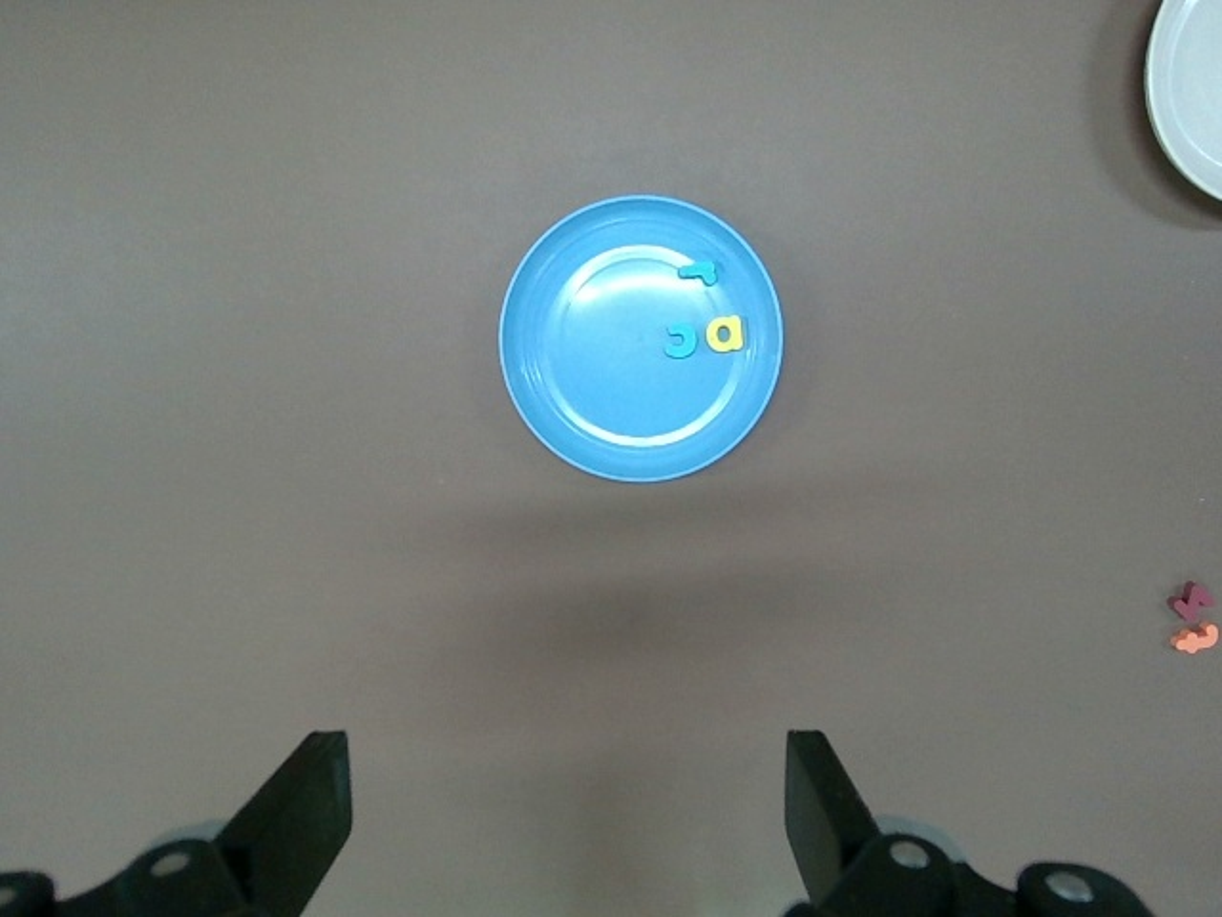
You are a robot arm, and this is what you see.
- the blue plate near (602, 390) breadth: 200 mm.
